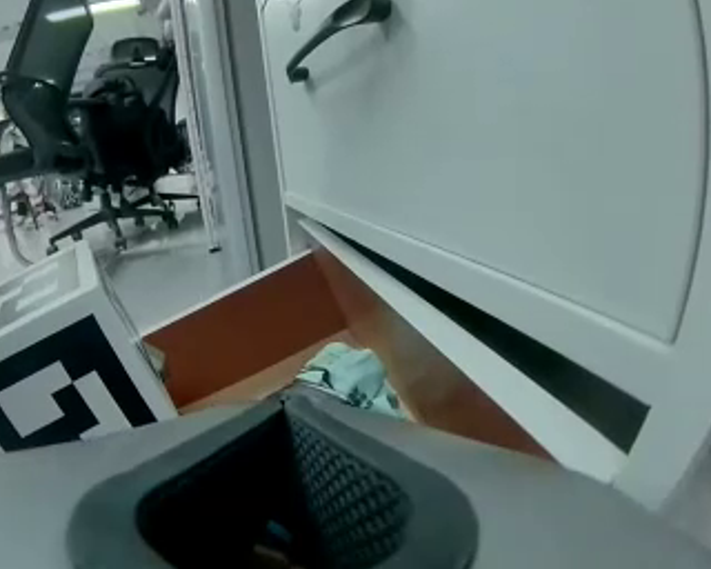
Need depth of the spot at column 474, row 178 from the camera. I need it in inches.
about 3.8 in
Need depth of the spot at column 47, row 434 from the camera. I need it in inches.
about 3.4 in
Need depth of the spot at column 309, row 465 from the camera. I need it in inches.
about 3.7 in
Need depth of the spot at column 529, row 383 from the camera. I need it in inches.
about 3.8 in
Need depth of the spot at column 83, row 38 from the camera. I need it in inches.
about 28.5 in
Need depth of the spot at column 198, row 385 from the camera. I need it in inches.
about 12.9 in
